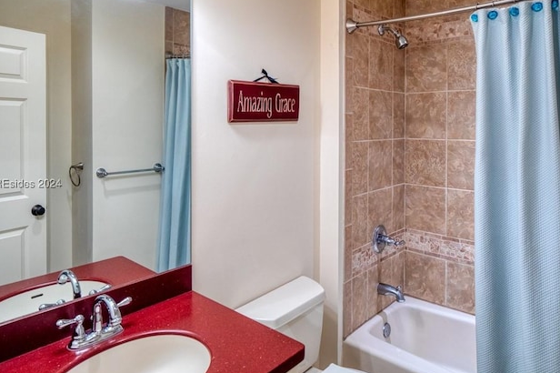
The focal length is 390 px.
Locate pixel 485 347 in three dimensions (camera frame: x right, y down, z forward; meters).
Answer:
(0.85, 0.67, 1.59)

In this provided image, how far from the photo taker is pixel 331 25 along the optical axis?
1891 millimetres

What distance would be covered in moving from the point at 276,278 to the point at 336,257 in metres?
0.35

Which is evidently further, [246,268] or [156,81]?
[246,268]

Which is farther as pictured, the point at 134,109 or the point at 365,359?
the point at 365,359

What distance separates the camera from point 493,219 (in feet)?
5.25

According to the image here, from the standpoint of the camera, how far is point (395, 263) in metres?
2.47

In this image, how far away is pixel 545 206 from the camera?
147 cm

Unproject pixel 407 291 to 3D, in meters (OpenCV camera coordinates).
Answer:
(0.85, 0.70, 2.56)

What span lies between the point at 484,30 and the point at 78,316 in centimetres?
182

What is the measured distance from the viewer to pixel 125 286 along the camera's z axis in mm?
1258

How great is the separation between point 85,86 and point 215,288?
2.84ft

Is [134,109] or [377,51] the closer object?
[134,109]

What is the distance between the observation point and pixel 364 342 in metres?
2.02

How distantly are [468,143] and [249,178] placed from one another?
137cm

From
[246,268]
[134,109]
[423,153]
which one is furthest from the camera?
[423,153]

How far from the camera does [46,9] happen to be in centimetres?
108

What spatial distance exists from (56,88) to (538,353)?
74.5 inches

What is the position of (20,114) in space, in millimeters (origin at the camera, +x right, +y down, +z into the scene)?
(-694, -193, 1034)

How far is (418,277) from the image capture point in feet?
8.22

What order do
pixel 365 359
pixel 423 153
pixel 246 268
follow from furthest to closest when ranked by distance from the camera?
pixel 423 153, pixel 365 359, pixel 246 268

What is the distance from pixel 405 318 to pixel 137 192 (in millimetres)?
1853

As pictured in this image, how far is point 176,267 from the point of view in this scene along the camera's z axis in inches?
55.7
